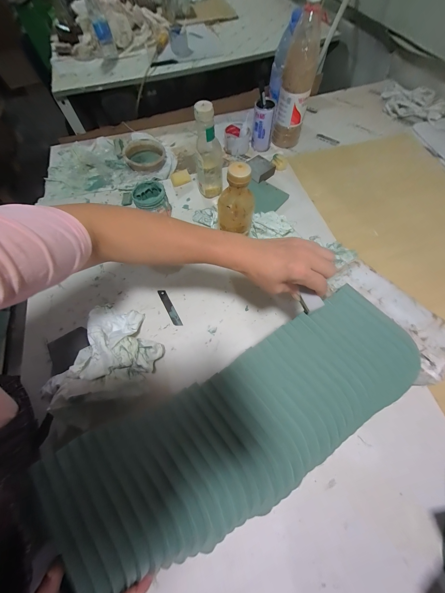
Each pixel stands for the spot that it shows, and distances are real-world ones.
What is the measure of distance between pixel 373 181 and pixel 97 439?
84.5cm

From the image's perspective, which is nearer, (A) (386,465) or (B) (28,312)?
(A) (386,465)

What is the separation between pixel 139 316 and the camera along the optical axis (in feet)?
1.453

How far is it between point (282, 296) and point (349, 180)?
16.91 inches

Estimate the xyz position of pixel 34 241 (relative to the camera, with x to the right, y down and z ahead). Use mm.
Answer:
(-176, -51, 198)

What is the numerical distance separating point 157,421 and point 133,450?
4.4 centimetres

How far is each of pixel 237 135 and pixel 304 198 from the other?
13.28 inches

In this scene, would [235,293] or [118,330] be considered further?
[235,293]

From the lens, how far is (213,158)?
0.531 meters

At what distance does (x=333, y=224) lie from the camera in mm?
563

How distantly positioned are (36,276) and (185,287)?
30.0 cm

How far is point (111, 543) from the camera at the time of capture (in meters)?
0.246

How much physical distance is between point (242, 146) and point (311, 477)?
2.818ft

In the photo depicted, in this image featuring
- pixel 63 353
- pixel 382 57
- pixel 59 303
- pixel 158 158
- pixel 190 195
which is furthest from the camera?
pixel 382 57

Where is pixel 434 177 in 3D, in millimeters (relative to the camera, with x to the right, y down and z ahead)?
(614, -345, 611)

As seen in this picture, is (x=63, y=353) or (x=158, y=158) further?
(x=158, y=158)

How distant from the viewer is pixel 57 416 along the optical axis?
0.374 metres

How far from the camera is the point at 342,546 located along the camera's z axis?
0.313 m

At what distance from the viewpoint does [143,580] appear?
262 mm

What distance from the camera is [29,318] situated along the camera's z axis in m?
0.461

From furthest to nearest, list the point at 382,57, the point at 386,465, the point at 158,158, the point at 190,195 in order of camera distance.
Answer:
the point at 382,57 → the point at 158,158 → the point at 190,195 → the point at 386,465

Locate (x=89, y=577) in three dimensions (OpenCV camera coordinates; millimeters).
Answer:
(-153, 324, 243)

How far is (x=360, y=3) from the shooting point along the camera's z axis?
92.1cm
